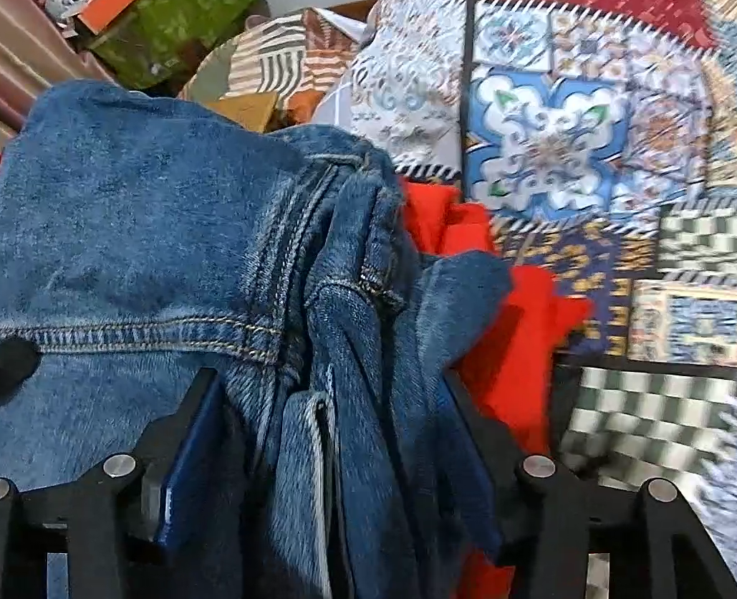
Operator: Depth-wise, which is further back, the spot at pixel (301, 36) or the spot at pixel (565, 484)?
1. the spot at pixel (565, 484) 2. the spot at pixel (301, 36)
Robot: 2
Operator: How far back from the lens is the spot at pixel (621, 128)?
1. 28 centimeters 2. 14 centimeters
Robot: 1
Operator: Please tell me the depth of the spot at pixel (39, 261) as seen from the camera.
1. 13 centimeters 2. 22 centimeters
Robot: 1
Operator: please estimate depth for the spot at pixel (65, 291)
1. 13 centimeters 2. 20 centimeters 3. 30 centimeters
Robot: 1
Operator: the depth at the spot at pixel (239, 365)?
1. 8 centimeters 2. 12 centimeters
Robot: 2
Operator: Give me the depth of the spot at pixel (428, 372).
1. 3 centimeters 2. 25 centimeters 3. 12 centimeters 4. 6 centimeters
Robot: 3
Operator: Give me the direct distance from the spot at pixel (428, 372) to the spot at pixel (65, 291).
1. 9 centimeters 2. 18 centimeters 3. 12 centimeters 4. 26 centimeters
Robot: 3
